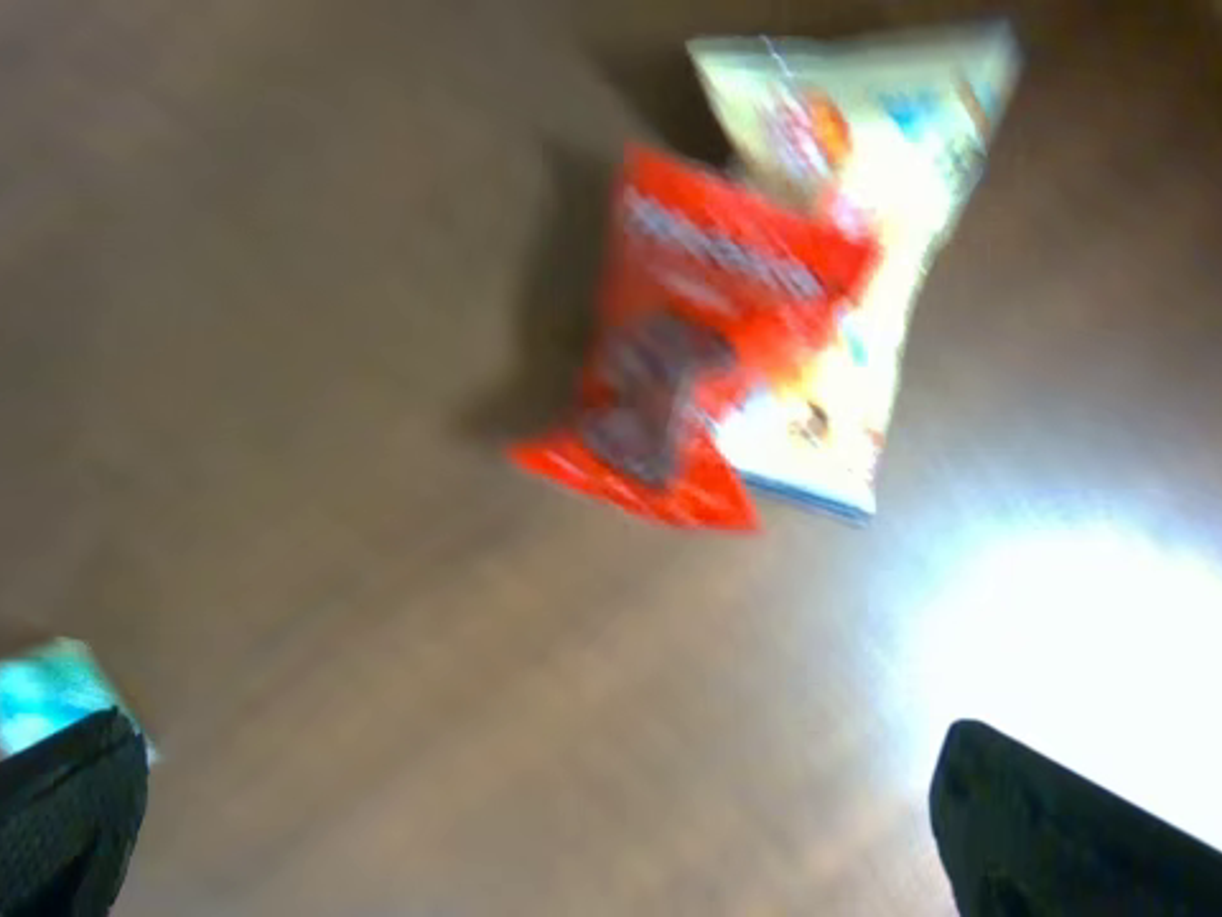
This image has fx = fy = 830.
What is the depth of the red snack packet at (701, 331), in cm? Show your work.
Physical size ≈ 14.4 cm
Endpoints: (633, 510), (755, 194)
Size in pixels = sqrt((755 - 633)^2 + (510 - 194)^2) = 339 px
Depth = focal length * physical size / size in pixels = 830 * 14.4 / 339 = 35.3 cm
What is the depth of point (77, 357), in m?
0.428
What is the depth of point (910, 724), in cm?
41.4
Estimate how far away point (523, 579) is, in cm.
42.0
